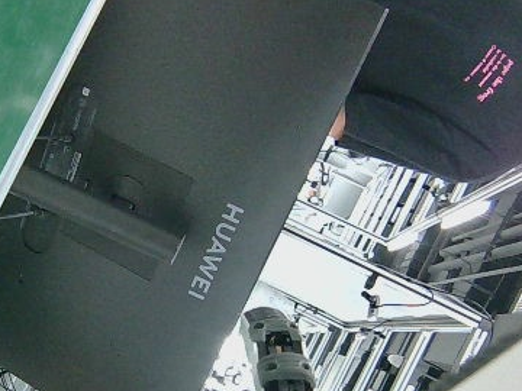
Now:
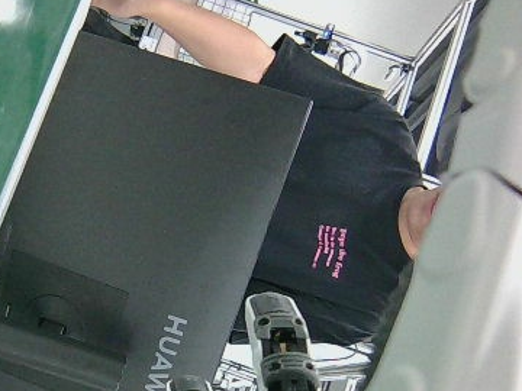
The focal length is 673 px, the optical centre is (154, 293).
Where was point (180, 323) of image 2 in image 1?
[237, 212]
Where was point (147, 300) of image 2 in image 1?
[209, 188]
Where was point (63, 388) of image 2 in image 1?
[126, 261]
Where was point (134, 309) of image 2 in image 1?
[197, 195]
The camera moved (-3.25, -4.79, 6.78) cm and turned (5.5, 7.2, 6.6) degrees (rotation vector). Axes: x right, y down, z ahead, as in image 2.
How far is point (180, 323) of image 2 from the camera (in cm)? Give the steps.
Match in image 1: (237, 212)
Lens distortion: small
Without the rotation = (237, 212) rotated by (-5.5, -7.2, -6.6) degrees = (146, 273)
Disparity in y = 273 − 323 = -50 px
Pixels from centre = 273 − 293 = -20 px
Depth = (focal length × move down − pixels from centre × move ahead) / disparity = (673 × (-4.79) − (-20) × 6.78) / (-50) = (-3223.67 − (-135.6)) / (-50) = -3088.07 / (-50) = 61.8 cm
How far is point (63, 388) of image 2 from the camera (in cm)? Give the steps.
Match in image 1: (126, 261)
Lens distortion: small
Without the rotation = (126, 261) rotated by (-5.5, -7.2, -6.6) degrees = (41, 334)
Disparity in y = 334 − 388 = -54 px
Pixels from centre = 334 − 293 = 41 px
Depth = (focal length × move down − pixels from centre × move ahead) / disparity = (673 × (-4.79) − 41 × 6.78) / (-54) = (-3223.67 − 277.98) / (-54) = -3501.65 / (-54) = 64.8 cm
